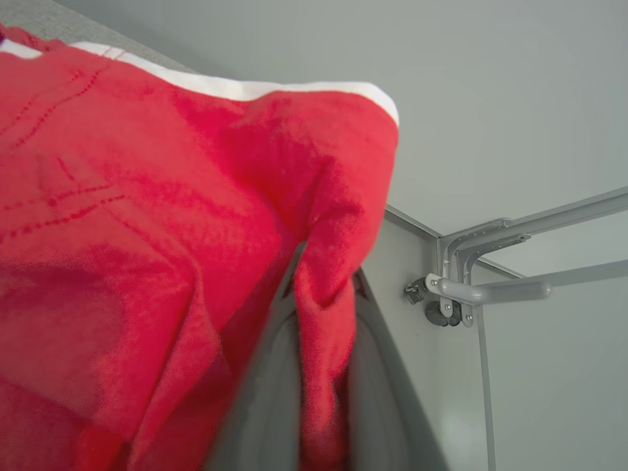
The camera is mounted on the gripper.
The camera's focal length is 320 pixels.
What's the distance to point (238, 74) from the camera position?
Around 49.4 centimeters

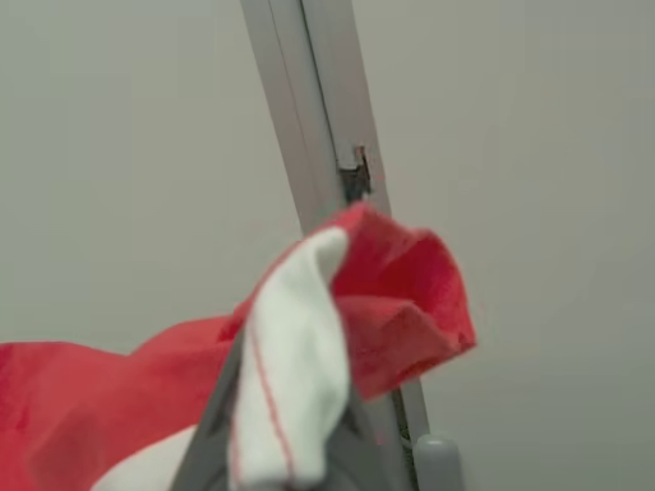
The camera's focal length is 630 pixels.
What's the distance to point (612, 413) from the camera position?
Around 49.1 centimeters

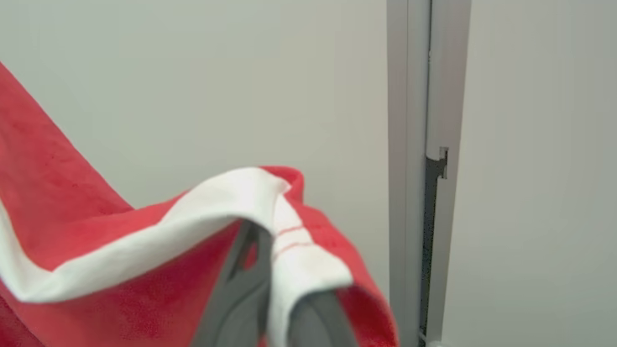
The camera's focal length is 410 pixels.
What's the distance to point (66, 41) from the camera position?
Around 58.1 centimeters

